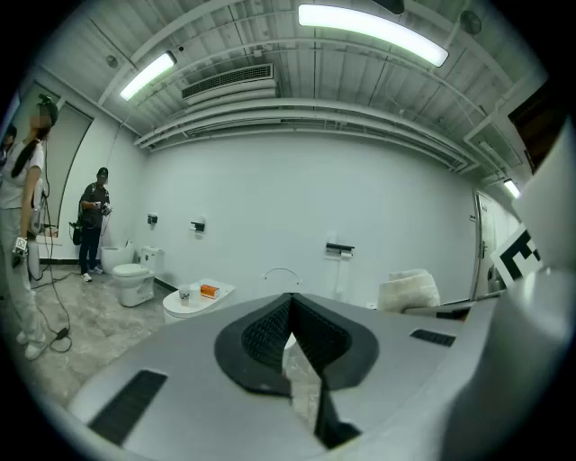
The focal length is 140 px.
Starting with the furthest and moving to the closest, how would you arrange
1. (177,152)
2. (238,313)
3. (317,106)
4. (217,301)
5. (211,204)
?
(177,152)
(211,204)
(317,106)
(217,301)
(238,313)

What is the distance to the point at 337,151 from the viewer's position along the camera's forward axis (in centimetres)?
155.9

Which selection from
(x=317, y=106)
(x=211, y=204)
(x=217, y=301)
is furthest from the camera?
(x=211, y=204)

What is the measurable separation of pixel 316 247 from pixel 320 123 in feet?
5.35

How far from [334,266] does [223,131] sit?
2.48m

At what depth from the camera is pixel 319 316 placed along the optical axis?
72mm

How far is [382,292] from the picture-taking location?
16.1 cm

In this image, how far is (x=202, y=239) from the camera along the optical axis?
5.358 ft

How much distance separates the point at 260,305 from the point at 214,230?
1.80 meters

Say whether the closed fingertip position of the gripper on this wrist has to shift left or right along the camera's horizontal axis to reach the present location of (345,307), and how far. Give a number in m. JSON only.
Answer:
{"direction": "right", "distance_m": 0.030}

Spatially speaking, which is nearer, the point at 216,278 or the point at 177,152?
the point at 216,278

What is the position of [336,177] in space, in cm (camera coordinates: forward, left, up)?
(152.1, -57.0, 61.4)

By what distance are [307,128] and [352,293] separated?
6.953ft

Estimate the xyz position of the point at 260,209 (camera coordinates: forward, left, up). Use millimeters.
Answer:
(1582, 331, 234)

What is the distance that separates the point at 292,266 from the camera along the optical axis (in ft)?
4.79

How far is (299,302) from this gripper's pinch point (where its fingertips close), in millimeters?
17

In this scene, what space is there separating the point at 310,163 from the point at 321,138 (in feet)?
1.48

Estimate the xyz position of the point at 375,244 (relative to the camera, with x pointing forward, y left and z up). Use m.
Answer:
(1.377, -0.985, -0.175)

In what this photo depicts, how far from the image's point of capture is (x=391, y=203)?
1.41m

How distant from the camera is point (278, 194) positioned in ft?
5.18

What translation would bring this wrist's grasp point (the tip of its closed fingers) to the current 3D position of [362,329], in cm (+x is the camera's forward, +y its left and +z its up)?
(-5.6, -2.9, 0.4)

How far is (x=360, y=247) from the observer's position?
4.579ft

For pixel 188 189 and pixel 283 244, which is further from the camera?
pixel 188 189

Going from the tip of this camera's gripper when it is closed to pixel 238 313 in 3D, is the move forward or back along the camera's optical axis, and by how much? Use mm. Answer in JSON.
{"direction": "back", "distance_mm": 37}

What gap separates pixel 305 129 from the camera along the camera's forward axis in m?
1.55

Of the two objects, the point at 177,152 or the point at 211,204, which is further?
the point at 177,152

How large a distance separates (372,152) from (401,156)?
1.614 ft
